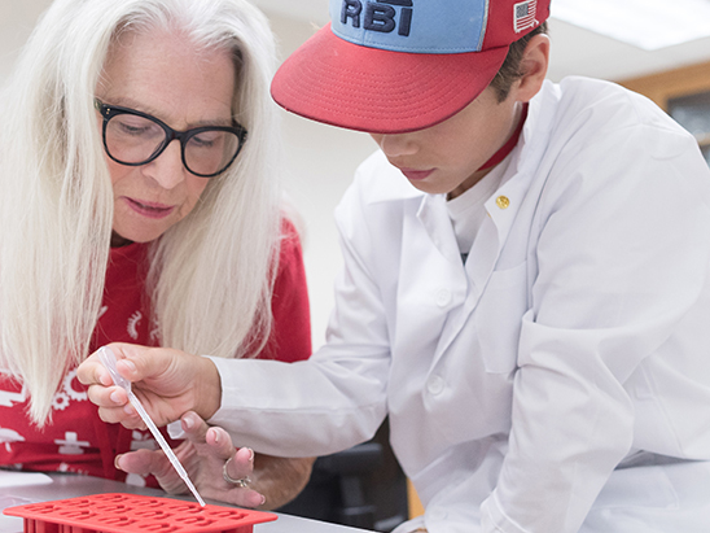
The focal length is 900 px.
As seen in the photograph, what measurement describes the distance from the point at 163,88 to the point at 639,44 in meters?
4.06

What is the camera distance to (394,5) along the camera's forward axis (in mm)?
858

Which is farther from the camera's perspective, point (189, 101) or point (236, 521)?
point (189, 101)

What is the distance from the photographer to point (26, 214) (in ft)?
3.41

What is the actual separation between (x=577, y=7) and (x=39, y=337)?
11.8 feet

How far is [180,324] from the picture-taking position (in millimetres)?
1099

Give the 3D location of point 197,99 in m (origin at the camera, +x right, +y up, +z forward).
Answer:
(-0.18, 0.19, 1.03)

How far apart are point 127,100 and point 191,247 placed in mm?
206

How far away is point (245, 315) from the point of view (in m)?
1.12

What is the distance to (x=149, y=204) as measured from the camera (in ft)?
3.46

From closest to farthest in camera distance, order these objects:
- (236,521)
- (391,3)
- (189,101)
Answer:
(236,521), (391,3), (189,101)

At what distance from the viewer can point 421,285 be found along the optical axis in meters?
1.05

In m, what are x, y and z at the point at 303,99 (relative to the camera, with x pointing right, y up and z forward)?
(-0.05, 0.17, 0.89)

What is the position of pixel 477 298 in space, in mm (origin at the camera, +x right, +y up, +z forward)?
(137, -36, 1017)

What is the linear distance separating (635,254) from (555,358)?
135 millimetres

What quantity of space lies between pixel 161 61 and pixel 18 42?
271cm

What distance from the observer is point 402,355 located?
107 centimetres

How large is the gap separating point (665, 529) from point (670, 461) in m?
0.10

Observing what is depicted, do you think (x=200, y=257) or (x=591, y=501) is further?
(x=200, y=257)

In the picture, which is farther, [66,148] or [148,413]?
[66,148]

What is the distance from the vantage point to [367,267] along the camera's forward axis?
1161 millimetres

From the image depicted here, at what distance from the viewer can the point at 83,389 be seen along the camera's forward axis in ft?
3.46

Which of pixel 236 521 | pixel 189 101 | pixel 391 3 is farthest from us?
pixel 189 101
